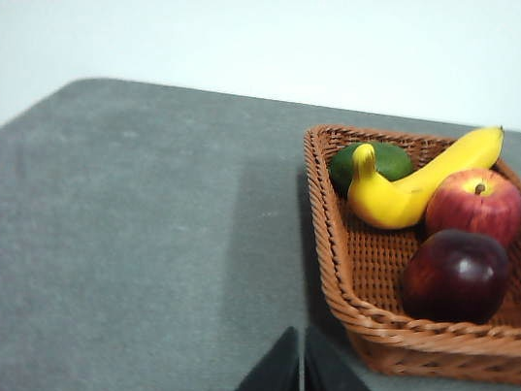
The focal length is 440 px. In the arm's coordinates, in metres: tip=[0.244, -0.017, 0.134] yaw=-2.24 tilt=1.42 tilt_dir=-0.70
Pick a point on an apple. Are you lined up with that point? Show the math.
Apple: pixel (474, 201)
Going straight down, the gripper lands: below the picture
Gap right in the picture ~ 0.134 m
Gap up in the picture ~ 0.202 m
Picture right, in the arm's axes = (cos(yaw), sin(yaw)) = (cos(-2.24), sin(-2.24)) = (-0.620, -0.784)
Picture up, in the arm's axes = (-sin(yaw), cos(yaw)) = (0.784, -0.620)
Move = gap right * picture right + gap up * picture up = 0.134 * (-0.620, -0.784) + 0.202 * (0.784, -0.620) = (0.075, -0.230) m
Goal = tip + move = (0.244, -0.017) + (0.075, -0.230) = (0.319, -0.247) m
Length of the move = sqrt(0.075**2 + (-0.230)**2) = 0.242 m
Lined up (within 0.02 m)? 0.242 >= 0.02, so no
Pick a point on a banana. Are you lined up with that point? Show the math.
Banana: pixel (386, 204)
Going straight down, the gripper lands: below the picture
Gap right in the picture ~ 0.076 m
Gap up in the picture ~ 0.222 m
Picture right, in the arm's axes = (cos(yaw), sin(yaw)) = (cos(-2.24), sin(-2.24)) = (-0.620, -0.784)
Picture up, in the arm's axes = (-sin(yaw), cos(yaw)) = (0.784, -0.620)
Move = gap right * picture right + gap up * picture up = 0.076 * (-0.620, -0.784) + 0.222 * (0.784, -0.620) = (0.127, -0.197) m
Goal = tip + move = (0.244, -0.017) + (0.127, -0.197) = (0.371, -0.214) m
Length of the move = sqrt(0.127**2 + (-0.197)**2) = 0.234 m
Lined up (within 0.02 m)? 0.234 >= 0.02, so no
